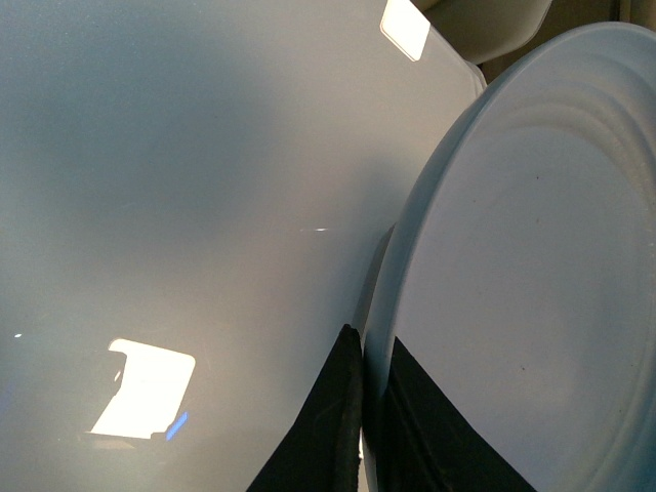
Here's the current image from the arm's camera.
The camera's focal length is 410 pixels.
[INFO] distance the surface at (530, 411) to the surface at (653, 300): 9 centimetres
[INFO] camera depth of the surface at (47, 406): 28 centimetres
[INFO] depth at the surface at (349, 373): 8 centimetres
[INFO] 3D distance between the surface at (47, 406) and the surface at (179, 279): 13 centimetres
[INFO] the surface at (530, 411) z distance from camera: 15 centimetres
